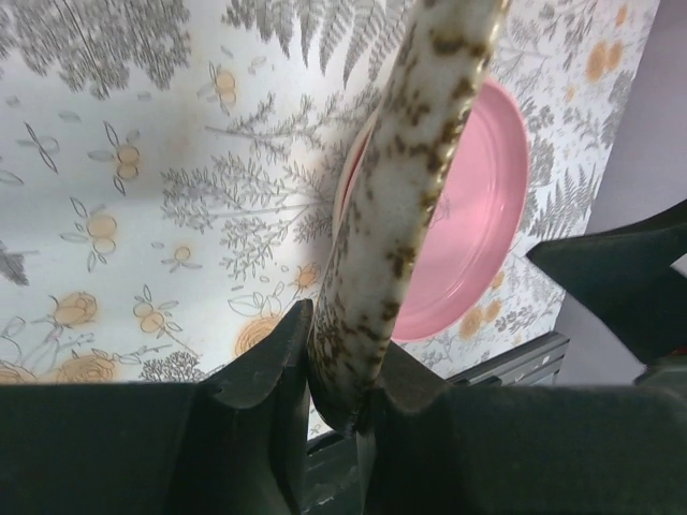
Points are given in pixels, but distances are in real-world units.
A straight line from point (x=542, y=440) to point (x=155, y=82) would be 21 cm long.
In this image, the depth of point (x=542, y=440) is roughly 3 cm.
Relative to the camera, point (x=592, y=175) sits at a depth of 52 cm.
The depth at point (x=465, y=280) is 37 cm.
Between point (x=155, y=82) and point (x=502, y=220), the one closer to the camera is point (x=155, y=82).
